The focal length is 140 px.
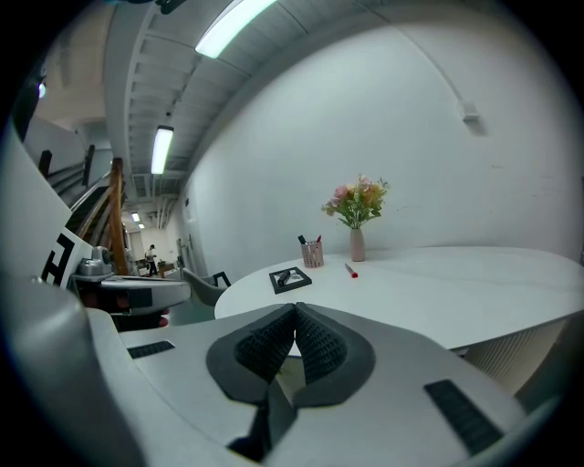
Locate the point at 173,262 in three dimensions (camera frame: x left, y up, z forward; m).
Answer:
(4.179, -0.998, 3.883)

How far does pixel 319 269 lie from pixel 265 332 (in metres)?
0.491

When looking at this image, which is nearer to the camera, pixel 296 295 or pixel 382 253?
pixel 296 295

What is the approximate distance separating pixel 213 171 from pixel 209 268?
1.590 m

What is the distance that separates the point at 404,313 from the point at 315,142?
0.910 meters

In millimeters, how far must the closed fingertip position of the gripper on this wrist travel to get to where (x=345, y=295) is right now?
276

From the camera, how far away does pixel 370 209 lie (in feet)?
1.558

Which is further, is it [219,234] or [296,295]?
[219,234]

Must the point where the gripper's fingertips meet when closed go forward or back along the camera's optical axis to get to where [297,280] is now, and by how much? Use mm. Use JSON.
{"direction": "forward", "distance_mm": 323}

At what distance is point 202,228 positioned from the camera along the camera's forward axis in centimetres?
209.4

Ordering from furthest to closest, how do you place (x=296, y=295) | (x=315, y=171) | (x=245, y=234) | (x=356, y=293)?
1. (x=245, y=234)
2. (x=315, y=171)
3. (x=296, y=295)
4. (x=356, y=293)

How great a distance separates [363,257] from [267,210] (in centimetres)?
78.4

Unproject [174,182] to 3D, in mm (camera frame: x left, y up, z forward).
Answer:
(3215, 1379, 2931)

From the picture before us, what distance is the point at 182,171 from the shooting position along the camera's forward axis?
97.04 inches

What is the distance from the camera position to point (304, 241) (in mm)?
602

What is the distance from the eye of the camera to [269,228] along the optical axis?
1088mm

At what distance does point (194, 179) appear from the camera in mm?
2145

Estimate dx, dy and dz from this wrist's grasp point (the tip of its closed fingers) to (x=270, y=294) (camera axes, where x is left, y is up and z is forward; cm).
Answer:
(6.3, -13.1, 29.0)

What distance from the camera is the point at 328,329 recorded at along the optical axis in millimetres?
67

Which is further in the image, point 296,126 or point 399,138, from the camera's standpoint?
point 296,126

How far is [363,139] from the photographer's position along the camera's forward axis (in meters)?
0.595

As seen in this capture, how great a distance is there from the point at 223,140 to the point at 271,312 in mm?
1979

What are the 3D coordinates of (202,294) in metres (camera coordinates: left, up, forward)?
(0.618, -0.409, 0.791)

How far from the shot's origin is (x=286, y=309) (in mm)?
94

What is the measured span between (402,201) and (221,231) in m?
1.795

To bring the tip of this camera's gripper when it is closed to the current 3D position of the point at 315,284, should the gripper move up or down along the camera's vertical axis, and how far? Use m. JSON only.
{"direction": "down", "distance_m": 0.106}

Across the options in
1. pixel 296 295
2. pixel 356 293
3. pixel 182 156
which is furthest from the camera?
pixel 182 156
